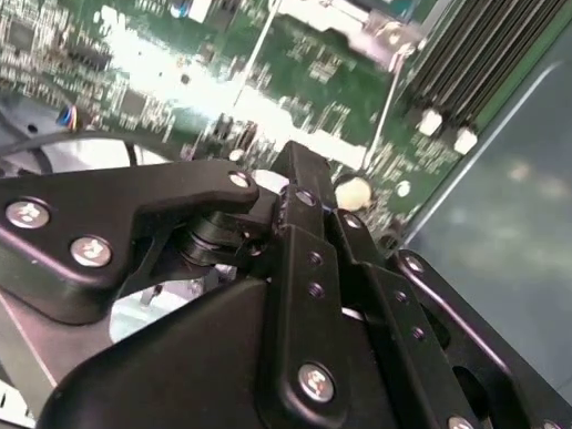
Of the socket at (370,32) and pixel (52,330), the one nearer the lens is pixel (52,330).
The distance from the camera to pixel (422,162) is 23.4 cm.
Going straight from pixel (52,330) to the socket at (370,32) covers 17.6 cm.
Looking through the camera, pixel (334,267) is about 9.9 cm away.
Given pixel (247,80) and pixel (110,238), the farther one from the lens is pixel (247,80).
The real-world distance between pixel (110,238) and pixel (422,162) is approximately 19.1 cm.
